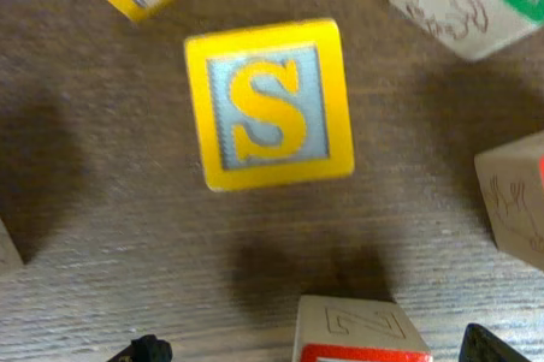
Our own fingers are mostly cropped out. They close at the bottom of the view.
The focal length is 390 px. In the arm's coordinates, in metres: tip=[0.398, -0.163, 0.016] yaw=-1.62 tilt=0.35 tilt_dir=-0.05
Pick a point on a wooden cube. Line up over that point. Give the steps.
Wooden cube: at (361, 356)
Going straight down, the gripper lands at: (298, 354)
Error right in the picture ≈ 0.015 m
Error up in the picture ≈ 0.004 m
Picture right, in the arm's axes = (cos(yaw), sin(yaw)) = (cos(-1.62), sin(-1.62)) = (-0.049, -0.999)
Picture up, in the arm's axes = (-sin(yaw), cos(yaw)) = (0.999, -0.049)
Move = error right · picture right + error up · picture up = 0.015 · (-0.049, -0.999) + 0.004 · (0.999, -0.049) = (0.003, -0.015) m
Target = tip + move = (0.398, -0.163) + (0.003, -0.015) = (0.401, -0.178) m
Distance to move = √(0.003² + (-0.015)²) = 0.015 m
Lined up already (within 0.02 m)? 0.015 < 0.02, so yes
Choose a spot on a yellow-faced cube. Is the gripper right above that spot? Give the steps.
Yellow-faced cube: at (267, 79)
Going straight down, the gripper lands at: (298, 354)
Error right in the picture ≈ -0.006 m
Error up in the picture ≈ 0.063 m
Picture right, in the arm's axes = (cos(yaw), sin(yaw)) = (cos(-1.62), sin(-1.62)) = (-0.049, -0.999)
Picture up, in the arm's axes = (-sin(yaw), cos(yaw)) = (0.999, -0.049)
Move = error right · picture right + error up · picture up = -0.006 · (-0.049, -0.999) + 0.063 · (0.999, -0.049) = (0.063, 0.003) m
Target = tip + move = (0.398, -0.163) + (0.063, 0.003) = (0.461, -0.160) m
Distance to move = √(0.063² + 0.003²) = 0.063 m
Lined up (within 0.02 m)? 0.063 ≥ 0.02, so no
